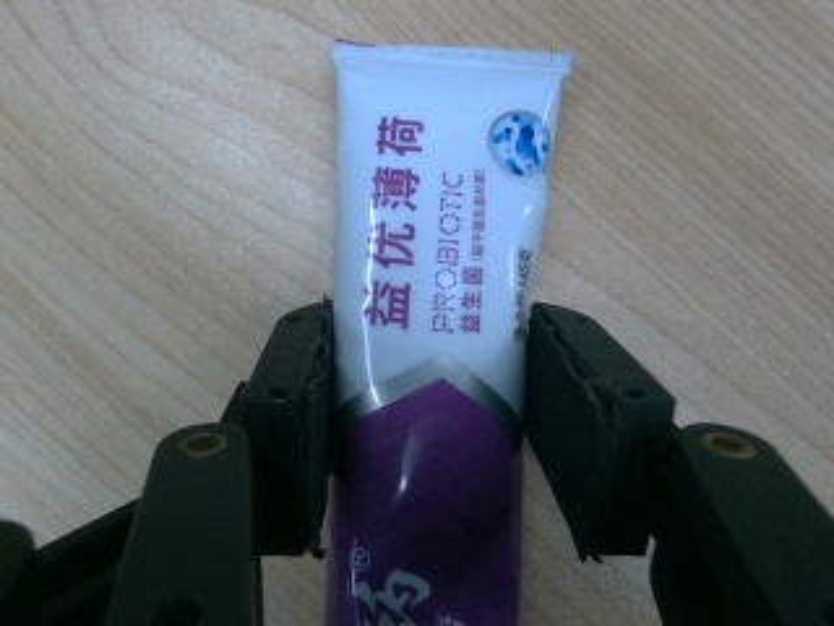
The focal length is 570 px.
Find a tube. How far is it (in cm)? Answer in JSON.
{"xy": [449, 110], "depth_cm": 10.3}
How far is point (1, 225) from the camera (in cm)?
11.5
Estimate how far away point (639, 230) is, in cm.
11.4
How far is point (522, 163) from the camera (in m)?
0.102
